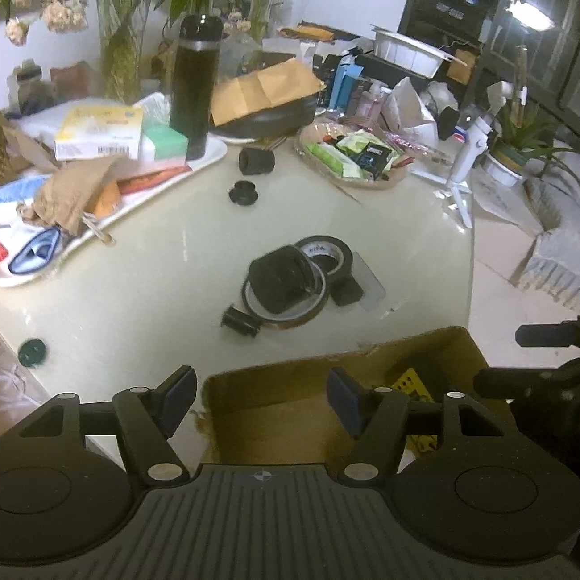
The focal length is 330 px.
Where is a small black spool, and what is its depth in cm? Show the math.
Pixel: (241, 321)
Endpoints: (223, 313), (259, 331)
Apparent span = √((259 - 223)² + (331 - 313)²) = 40 px
True span ≈ 3.6 cm
Distance from the camera = focal length · true span / apparent span = 330 · 3.6 / 40 = 29.7 cm
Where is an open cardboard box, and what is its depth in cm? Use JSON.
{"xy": [309, 366], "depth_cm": 22.5}
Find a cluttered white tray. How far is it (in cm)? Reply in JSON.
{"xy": [42, 213], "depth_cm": 28.2}
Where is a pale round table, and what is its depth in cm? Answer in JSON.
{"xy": [158, 285], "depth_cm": 33.7}
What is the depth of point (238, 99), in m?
0.493
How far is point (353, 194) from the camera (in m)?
0.524
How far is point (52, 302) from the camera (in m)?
0.296
